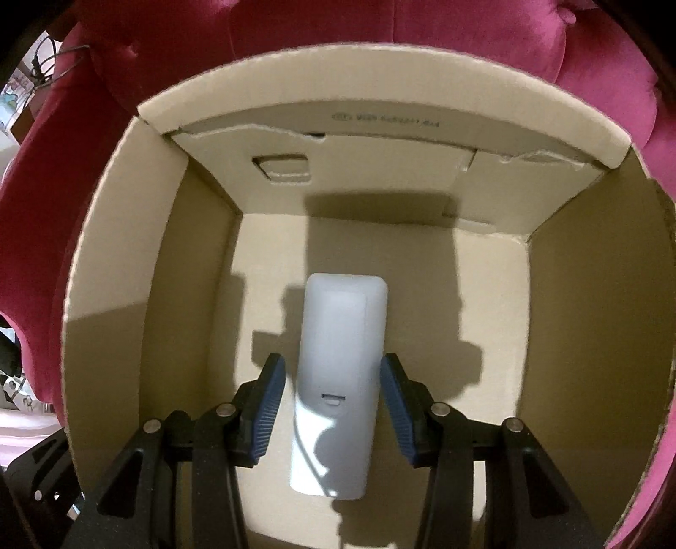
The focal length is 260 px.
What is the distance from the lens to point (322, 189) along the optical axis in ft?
0.45

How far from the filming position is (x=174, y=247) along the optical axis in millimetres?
113

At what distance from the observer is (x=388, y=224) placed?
6.23 inches

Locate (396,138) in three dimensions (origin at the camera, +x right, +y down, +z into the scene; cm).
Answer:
(2.5, -6.0, 8.8)

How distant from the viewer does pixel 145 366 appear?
9.7cm

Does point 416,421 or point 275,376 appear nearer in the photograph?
point 416,421

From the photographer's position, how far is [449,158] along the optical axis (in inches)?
3.60

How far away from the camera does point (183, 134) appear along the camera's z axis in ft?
0.30

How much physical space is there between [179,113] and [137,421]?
0.458 ft

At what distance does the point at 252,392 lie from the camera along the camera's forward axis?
0.291ft

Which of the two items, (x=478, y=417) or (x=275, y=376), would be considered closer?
(x=275, y=376)

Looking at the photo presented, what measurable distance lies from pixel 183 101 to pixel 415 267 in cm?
14.9

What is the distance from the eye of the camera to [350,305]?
13.6 centimetres

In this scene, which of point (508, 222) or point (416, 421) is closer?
point (416, 421)

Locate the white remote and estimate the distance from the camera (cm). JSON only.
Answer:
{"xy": [342, 338], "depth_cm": 13.3}

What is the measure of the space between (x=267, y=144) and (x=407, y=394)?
0.12 m

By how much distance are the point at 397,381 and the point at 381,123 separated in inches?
3.83

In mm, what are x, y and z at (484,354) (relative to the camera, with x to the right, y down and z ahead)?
(90, 37, 134)
